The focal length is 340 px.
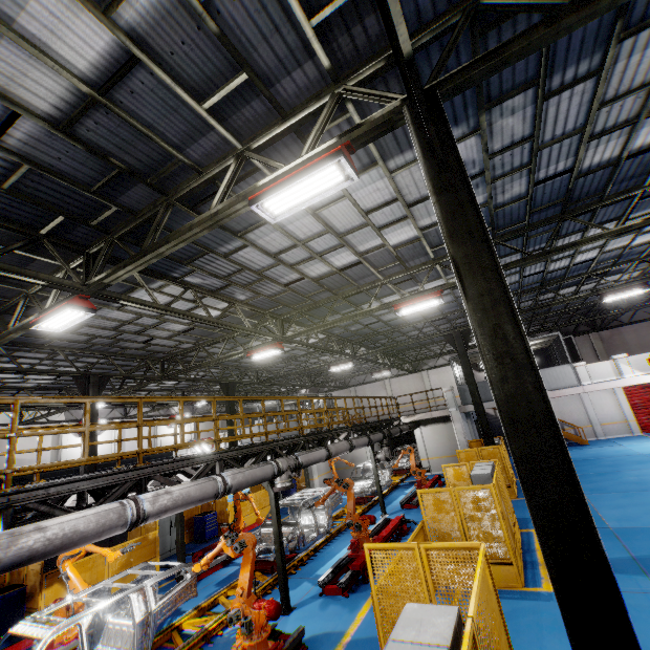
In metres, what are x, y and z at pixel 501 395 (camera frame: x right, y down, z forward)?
(1.67, 0.67, 3.19)

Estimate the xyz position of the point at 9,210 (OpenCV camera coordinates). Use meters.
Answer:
(-5.99, -2.19, 6.29)

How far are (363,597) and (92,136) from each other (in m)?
11.6

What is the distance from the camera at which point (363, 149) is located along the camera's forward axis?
6.39 m

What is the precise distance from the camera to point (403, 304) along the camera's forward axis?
38.2 ft

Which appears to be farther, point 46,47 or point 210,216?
point 210,216

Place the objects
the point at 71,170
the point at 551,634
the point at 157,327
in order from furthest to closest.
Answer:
the point at 157,327 → the point at 551,634 → the point at 71,170

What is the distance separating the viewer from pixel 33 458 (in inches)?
929

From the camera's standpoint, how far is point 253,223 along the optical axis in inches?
315

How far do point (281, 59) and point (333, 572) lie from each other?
12.2 metres

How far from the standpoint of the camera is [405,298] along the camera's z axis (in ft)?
38.9

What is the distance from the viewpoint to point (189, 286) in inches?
401

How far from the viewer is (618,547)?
9116mm

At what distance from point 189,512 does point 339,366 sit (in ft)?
36.6

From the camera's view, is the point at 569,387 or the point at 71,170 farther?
the point at 569,387

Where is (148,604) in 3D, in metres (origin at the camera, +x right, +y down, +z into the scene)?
(-3.67, 5.80, 6.96)

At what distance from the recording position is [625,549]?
8944 mm

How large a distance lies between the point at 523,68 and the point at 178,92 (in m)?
5.35

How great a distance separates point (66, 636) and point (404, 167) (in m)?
13.7

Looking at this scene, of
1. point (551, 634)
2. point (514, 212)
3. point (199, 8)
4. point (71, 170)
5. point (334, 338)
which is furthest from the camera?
point (334, 338)

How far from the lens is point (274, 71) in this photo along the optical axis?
474 cm

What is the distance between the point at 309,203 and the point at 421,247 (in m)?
6.41
